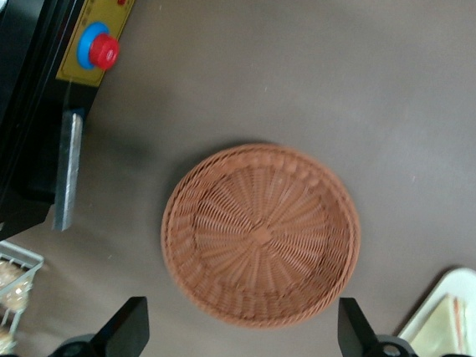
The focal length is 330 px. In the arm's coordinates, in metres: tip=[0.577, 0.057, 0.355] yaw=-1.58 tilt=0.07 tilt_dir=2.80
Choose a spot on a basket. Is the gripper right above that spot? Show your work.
Basket: pixel (260, 234)
Spot straight below the gripper: (265, 181)
Offset right in the picture ≈ -0.009 m
Offset up in the picture ≈ -0.086 m
Picture right, in the arm's axes = (cos(yaw), sin(yaw)) = (cos(-1.58), sin(-1.58)) = (-0.009, -1.000)
Picture up, in the arm's axes = (-sin(yaw), cos(yaw)) = (1.000, -0.009)
Move = offset right * picture right + offset up * picture up = -0.009 * (-0.009, -1.000) + (-0.086) * (1.000, -0.009) = (-0.086, 0.010) m
New position = tip + move = (0.577, 0.057) + (-0.086, 0.010) = (0.491, 0.067) m
Length of the move = sqrt((-0.086)^2 + 0.010^2) = 0.087 m
Lined up (within 0.02 m)? 0.087 >= 0.02, so no
